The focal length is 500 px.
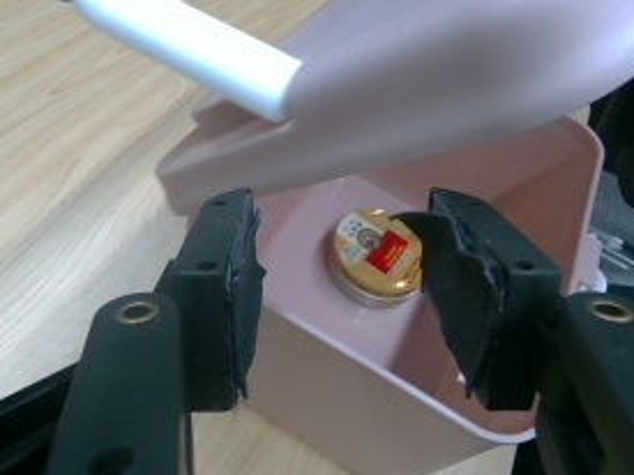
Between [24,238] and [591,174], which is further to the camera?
[24,238]

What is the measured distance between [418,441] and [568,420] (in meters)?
0.15

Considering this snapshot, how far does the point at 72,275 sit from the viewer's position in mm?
308

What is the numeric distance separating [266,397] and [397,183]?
0.675 ft

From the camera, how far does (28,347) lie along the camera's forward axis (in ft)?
0.91

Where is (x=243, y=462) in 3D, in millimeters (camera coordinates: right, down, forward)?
(-40, 122, 270)

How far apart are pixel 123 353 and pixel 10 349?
0.852 ft

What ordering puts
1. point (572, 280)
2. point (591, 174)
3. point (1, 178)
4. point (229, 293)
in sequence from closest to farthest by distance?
point (229, 293) → point (572, 280) → point (591, 174) → point (1, 178)

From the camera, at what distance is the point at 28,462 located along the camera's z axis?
0.06 meters

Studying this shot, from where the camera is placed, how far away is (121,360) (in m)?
0.06

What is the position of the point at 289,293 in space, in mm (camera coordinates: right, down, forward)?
(-19, 37, 332)

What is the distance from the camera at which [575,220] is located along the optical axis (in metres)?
0.26

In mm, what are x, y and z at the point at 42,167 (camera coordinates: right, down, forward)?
(-194, -50, 348)

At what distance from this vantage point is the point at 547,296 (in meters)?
0.08

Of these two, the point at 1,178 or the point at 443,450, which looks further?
the point at 1,178

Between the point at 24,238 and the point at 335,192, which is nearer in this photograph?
the point at 24,238

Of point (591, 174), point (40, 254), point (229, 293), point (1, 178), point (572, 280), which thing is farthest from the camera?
point (1, 178)

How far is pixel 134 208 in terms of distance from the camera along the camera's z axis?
1.140ft

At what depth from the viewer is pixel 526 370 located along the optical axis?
84 millimetres

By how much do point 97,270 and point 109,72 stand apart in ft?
0.64

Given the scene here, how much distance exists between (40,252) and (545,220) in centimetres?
31.0

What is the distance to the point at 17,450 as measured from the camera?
0.06 m

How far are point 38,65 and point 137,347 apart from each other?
1.398 feet
